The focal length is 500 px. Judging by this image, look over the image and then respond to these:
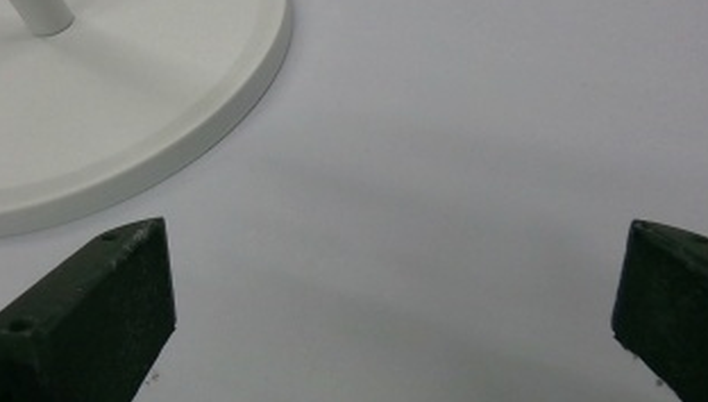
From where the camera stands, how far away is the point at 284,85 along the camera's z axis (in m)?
0.19

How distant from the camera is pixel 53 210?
6.11 inches

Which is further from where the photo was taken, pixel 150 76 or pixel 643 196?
pixel 150 76

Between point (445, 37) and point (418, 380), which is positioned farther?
point (445, 37)

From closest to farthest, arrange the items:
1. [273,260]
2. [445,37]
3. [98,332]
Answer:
1. [98,332]
2. [273,260]
3. [445,37]

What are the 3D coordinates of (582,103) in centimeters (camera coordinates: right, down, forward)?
(8.2, -3.5, 17.8)

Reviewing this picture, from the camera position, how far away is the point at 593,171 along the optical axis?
0.16 metres

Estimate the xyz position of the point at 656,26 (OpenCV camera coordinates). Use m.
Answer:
(0.124, -0.071, 0.202)

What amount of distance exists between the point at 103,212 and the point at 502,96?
14.5 cm

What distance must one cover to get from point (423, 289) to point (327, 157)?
0.189ft

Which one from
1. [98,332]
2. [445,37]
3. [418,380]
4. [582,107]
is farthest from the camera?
[445,37]

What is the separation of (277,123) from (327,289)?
7.0 cm

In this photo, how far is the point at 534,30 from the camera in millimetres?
205

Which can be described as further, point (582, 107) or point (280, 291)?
point (582, 107)

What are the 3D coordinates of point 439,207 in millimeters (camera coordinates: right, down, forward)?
(27, 2, 155)

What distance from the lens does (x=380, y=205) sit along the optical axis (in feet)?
0.51

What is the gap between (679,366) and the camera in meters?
0.07

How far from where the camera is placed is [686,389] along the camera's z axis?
7.4 cm

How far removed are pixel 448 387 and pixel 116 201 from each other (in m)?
0.12

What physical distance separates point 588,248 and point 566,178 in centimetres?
2.6

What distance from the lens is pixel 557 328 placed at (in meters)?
0.13

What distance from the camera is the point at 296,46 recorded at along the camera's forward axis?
207 millimetres

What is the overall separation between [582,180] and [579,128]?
2.4cm
